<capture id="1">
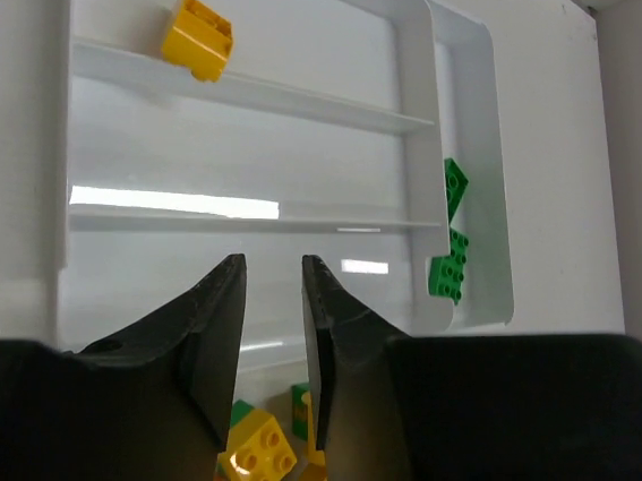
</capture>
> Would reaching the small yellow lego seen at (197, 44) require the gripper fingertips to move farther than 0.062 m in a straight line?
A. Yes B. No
A
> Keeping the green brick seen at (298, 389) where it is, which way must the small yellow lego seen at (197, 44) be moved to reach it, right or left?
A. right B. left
A
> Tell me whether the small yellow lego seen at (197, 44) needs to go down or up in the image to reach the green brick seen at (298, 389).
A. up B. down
B
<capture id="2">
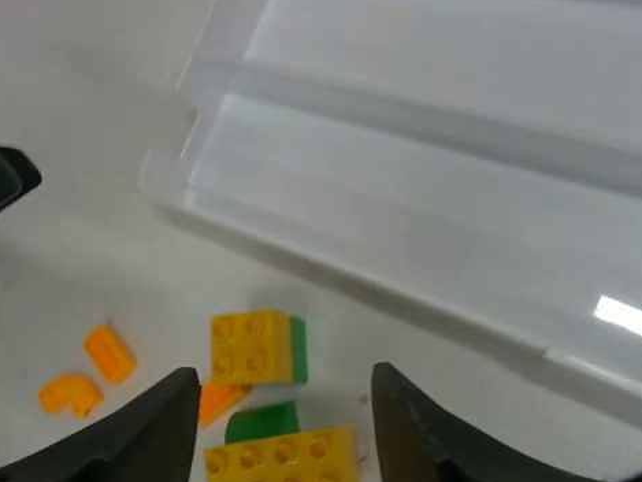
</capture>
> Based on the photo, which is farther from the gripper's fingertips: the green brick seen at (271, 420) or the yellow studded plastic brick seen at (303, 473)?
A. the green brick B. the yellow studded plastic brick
A
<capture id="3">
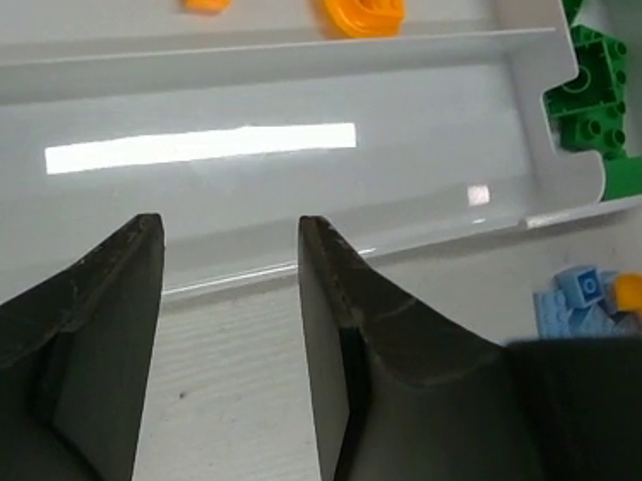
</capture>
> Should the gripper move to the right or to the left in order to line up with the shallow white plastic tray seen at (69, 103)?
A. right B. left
B
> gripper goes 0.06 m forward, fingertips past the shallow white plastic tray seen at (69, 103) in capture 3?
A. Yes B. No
B
